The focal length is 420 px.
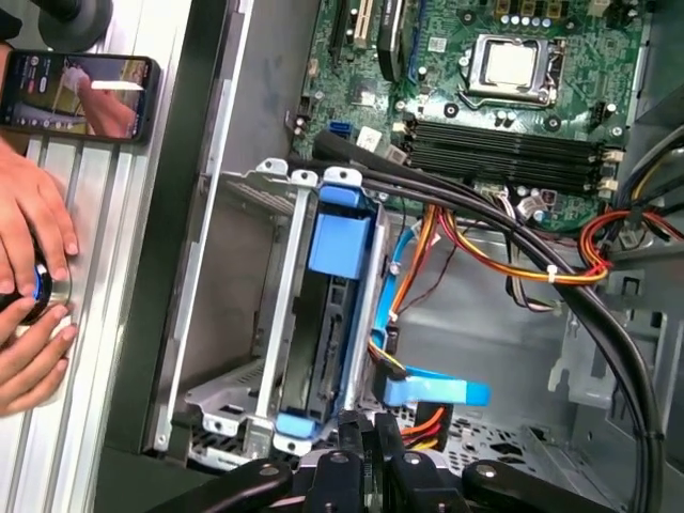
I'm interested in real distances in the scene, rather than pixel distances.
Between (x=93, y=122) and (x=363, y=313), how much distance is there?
33.9 centimetres

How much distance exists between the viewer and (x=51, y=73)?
1.299 ft

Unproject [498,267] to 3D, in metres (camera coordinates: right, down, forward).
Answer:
(0.089, 0.003, 0.240)

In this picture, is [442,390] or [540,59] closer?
[442,390]

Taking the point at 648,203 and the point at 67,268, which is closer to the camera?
the point at 648,203

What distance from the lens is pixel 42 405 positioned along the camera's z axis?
1.277 feet

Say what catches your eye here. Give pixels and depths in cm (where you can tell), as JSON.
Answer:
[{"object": "blue flat cable", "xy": [433, 390]}, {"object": "phone", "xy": [80, 96], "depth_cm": 38.9}, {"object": "disk", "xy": [326, 322], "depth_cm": 19.5}]

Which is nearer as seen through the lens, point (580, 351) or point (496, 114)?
point (580, 351)

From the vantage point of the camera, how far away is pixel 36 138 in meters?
0.408

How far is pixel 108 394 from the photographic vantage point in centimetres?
38.2

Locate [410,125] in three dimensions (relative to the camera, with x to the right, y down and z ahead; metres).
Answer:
(0.051, -0.102, 0.316)

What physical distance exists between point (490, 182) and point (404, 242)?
89 millimetres

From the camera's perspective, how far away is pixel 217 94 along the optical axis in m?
0.192

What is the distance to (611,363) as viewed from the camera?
8.01 inches

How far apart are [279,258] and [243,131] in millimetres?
121

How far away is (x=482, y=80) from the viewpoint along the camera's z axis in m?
0.319

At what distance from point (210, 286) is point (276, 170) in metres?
0.093

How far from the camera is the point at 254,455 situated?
187 millimetres
